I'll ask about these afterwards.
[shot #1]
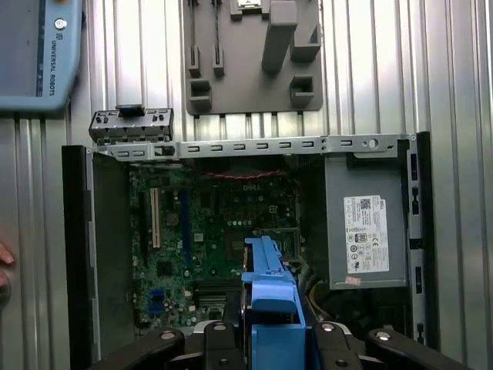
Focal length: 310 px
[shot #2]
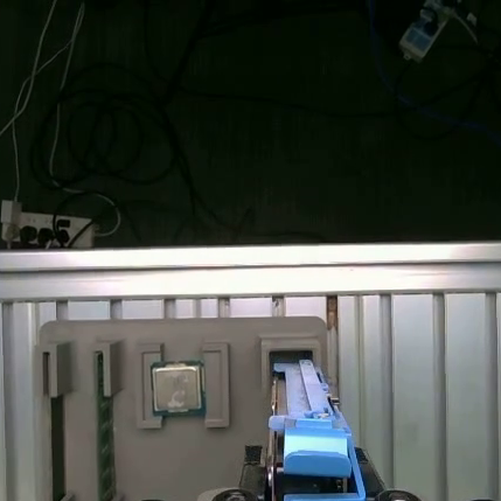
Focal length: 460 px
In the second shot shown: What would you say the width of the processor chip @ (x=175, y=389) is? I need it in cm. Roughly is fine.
I'd say 3 centimeters.
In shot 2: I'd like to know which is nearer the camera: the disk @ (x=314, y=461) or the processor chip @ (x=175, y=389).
That would be the disk.
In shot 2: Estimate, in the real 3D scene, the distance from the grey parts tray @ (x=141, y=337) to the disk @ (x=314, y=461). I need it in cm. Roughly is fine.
Best guess: 23 centimeters.
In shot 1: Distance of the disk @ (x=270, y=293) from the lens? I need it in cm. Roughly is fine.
It's roughly 13 centimeters from the lens.
